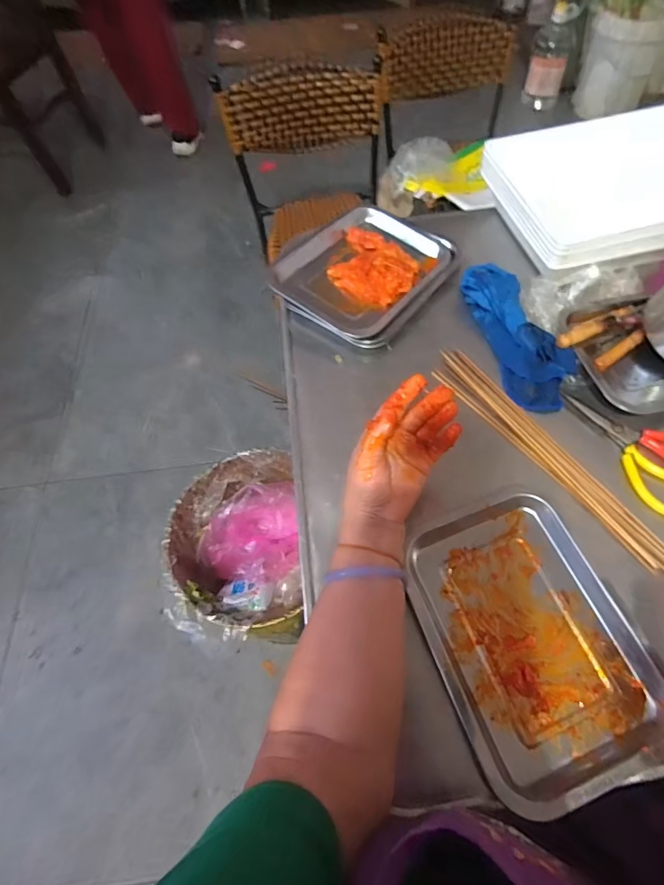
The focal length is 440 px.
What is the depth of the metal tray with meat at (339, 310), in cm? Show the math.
Edges: (403, 221), (315, 322)
Actual size ~ 19.5 cm
Size in the image = sqrt((403 - 315)**2 + (322 - 221)**2) = 134 px
Depth = focal length * actual size / size in the image = 440 * 19.5 / 134 = 64.0 cm
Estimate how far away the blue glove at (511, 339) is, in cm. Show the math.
Edges: (462, 274), (562, 405)
Actual size ~ 21.7 cm
Size in the image = sqrt((562 - 462)**2 + (405 - 274)**2) = 165 px
Depth = focal length * actual size / size in the image = 440 * 21.7 / 165 = 57.9 cm
